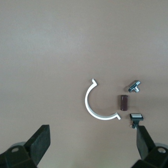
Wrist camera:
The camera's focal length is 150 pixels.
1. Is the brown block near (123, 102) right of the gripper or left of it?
right
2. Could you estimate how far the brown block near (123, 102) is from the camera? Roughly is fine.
599 mm
